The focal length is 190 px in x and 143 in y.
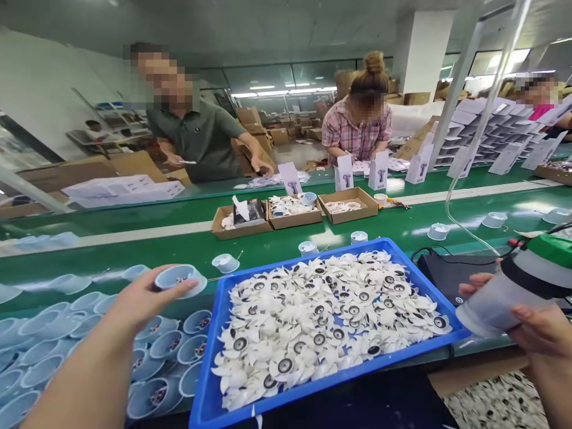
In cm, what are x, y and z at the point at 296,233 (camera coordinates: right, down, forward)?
(4.5, 9.7, 73.8)

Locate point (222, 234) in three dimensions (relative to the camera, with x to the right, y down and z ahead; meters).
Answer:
(-0.217, 0.101, 0.778)

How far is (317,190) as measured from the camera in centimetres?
117.2

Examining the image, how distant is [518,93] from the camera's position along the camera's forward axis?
922mm

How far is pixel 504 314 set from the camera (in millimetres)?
159

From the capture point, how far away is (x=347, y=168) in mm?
817

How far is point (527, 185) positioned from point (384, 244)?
951 mm

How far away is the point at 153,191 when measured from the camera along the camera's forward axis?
1305 mm

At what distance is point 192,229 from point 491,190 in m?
1.277

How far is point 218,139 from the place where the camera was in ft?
4.121

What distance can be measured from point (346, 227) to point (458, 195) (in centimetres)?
55.2

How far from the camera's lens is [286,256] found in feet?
2.170

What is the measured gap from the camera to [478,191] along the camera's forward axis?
680mm

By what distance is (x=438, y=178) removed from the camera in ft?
3.063

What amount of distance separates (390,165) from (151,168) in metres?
2.260

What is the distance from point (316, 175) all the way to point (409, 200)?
654 millimetres

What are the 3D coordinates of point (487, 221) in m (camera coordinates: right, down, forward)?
(0.712, 0.034, 0.511)
